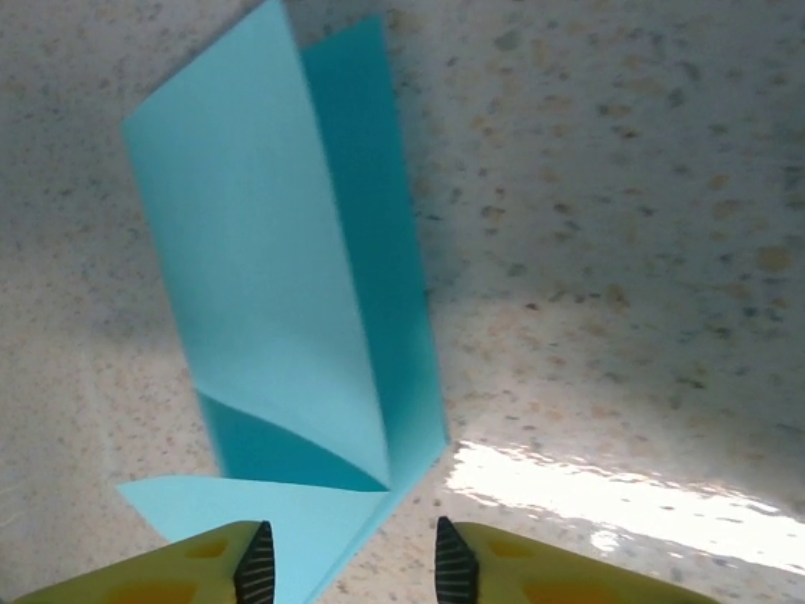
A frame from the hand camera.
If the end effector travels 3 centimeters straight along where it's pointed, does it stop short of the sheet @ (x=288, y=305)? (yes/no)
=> yes
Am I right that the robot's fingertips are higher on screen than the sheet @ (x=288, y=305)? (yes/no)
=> no
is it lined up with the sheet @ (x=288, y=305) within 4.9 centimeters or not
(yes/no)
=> yes
